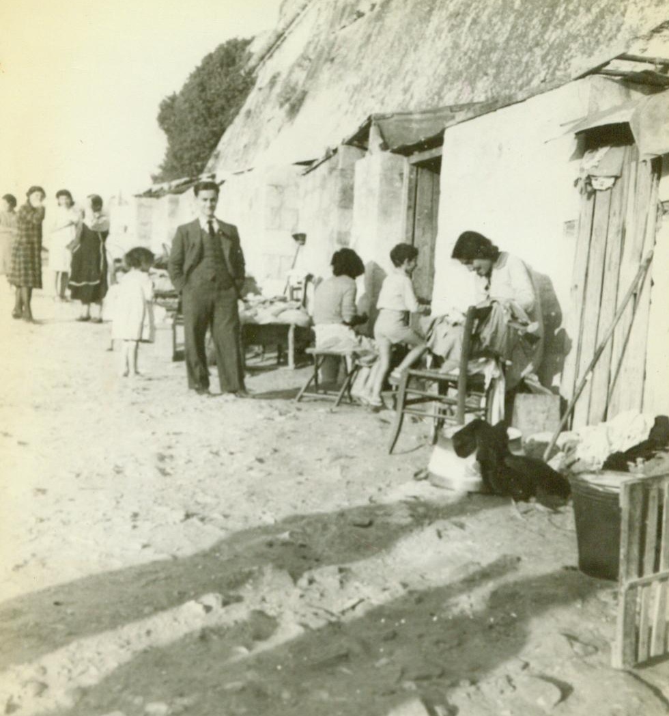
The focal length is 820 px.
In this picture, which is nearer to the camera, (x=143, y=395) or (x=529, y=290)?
(x=529, y=290)

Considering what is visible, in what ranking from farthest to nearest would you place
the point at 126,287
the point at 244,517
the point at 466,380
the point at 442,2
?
the point at 442,2
the point at 126,287
the point at 466,380
the point at 244,517

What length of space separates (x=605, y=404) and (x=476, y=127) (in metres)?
3.29

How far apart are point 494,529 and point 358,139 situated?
7770 millimetres

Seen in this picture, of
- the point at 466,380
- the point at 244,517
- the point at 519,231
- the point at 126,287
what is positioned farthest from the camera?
the point at 126,287

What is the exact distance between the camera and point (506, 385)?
6137 mm

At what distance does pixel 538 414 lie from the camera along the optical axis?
20.7 feet

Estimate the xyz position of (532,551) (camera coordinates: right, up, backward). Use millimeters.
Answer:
(1031, -1006, -4285)

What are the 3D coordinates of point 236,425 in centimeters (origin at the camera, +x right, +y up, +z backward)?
(-80, -55, -671)

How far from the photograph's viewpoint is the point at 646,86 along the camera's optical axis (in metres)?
6.76

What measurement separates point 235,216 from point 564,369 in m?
11.4

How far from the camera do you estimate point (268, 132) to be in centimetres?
2239

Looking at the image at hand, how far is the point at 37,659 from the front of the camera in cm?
298

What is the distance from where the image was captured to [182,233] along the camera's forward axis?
7.52 m

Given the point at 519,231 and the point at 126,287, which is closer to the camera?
the point at 519,231

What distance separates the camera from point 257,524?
14.9 feet

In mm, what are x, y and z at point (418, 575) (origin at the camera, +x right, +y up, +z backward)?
(399, -1037, -3918)

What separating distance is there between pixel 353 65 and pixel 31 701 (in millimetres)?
18001

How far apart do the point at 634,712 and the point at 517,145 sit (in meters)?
5.66

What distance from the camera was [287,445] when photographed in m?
6.24

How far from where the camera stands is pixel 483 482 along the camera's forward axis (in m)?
5.18

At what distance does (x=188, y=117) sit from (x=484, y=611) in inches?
1216

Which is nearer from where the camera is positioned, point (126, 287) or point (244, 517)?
point (244, 517)
